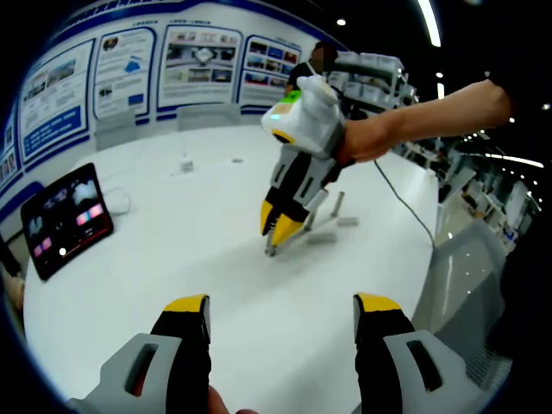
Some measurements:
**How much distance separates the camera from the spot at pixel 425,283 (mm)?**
The spot at pixel 425,283 sits about 263 mm away.

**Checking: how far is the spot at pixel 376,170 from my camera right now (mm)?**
The camera is 765 mm from the spot at pixel 376,170.

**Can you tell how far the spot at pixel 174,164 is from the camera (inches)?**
It's roughly 19.1 in from the lens.

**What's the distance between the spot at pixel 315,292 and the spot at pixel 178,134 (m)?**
0.979 m or so.

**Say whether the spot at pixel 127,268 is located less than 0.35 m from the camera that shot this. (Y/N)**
Y

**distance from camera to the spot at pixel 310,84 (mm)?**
That's 132 mm.

